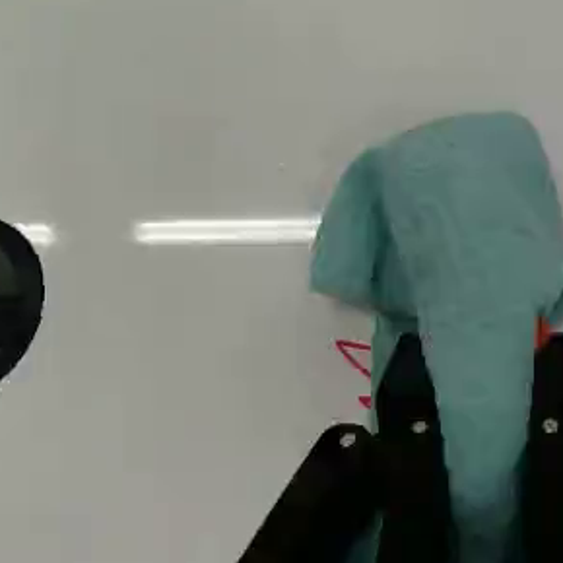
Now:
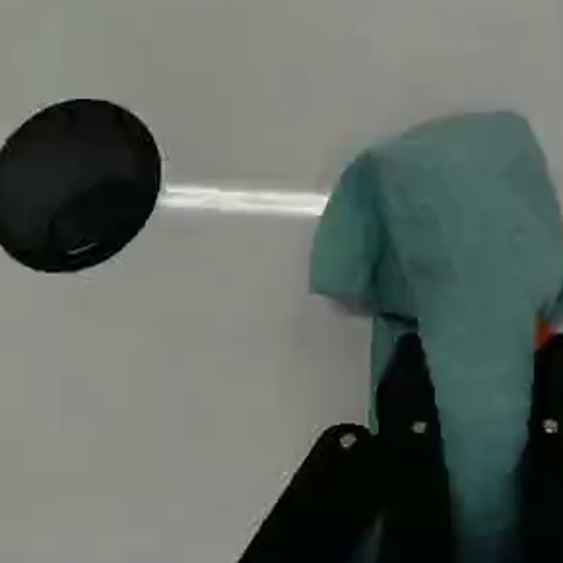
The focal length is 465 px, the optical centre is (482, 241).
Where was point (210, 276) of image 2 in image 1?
[99, 393]
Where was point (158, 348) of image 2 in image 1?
[52, 472]
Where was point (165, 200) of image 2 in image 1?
[50, 317]
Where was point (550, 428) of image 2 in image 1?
on the gripper
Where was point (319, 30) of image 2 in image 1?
[196, 121]
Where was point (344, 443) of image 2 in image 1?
on the gripper
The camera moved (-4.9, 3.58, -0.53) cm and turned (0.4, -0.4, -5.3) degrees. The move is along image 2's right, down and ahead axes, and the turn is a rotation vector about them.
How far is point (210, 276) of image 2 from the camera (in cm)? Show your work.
In image 1: (99, 393)
Lens distortion: small
Without the rotation = (99, 393) rotated by (-0.4, 0.4, 5.3) degrees = (91, 360)
Shift in x = 91 - 210 = -119 px
Pixels from centre = 91 - 482 = -391 px
Depth = (focal length * move right - pixels from centre * move ahead) / shift = (465 * (-4.9) - (-391) * (-0.53)) / (-119) = (-2278.5 - 207.23) / (-119) = -2485.73 / (-119) = 20.9 cm
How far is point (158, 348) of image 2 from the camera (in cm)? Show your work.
In image 1: (52, 472)
Lens distortion: too large to triangulate
Depth by eye ≈ 19.6 cm
